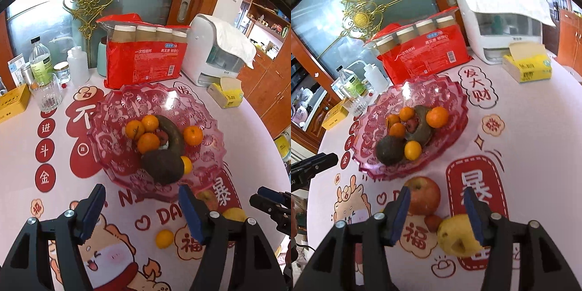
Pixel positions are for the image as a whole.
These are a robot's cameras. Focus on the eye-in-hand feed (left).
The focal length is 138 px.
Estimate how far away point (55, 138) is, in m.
0.283
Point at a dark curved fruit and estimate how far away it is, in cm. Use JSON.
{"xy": [173, 132], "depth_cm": 29.3}
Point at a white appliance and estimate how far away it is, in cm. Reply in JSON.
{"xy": [215, 49], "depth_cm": 30.8}
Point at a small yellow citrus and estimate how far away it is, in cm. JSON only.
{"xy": [164, 238], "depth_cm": 19.6}
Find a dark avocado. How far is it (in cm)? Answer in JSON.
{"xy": [163, 167], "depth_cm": 20.6}
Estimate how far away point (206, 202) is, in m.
0.206
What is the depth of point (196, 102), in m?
0.308
